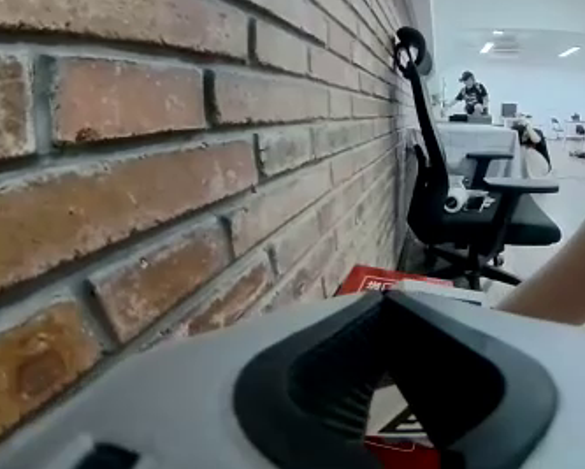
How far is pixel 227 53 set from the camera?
0.20 metres

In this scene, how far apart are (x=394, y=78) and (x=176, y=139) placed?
100.2cm

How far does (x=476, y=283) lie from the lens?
3.293ft

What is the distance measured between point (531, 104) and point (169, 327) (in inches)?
230.70

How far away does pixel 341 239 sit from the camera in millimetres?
521

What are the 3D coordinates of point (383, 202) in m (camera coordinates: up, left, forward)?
(0.099, -0.300, 0.841)

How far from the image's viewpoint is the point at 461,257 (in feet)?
3.58

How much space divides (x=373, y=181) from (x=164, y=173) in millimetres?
614

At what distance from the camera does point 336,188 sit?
1.529 feet

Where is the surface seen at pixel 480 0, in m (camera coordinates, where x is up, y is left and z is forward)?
(3.241, -2.483, 2.101)

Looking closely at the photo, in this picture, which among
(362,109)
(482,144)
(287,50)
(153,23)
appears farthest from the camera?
(482,144)

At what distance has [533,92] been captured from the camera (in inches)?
118.77

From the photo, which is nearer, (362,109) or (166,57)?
(166,57)

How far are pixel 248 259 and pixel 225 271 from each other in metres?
0.03

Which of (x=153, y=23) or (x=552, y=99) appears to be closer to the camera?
(x=153, y=23)

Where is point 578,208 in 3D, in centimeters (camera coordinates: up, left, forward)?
(7.1, -269.5, 160.5)

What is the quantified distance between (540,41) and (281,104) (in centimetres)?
541.6

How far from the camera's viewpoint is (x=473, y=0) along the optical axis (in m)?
2.16

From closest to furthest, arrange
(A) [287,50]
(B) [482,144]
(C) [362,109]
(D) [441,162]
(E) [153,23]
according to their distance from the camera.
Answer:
(E) [153,23] → (A) [287,50] → (C) [362,109] → (D) [441,162] → (B) [482,144]

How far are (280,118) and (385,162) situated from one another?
64.4 centimetres

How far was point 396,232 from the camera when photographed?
1104 mm

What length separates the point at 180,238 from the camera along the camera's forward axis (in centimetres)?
20.8

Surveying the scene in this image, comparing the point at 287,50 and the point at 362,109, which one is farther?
the point at 362,109
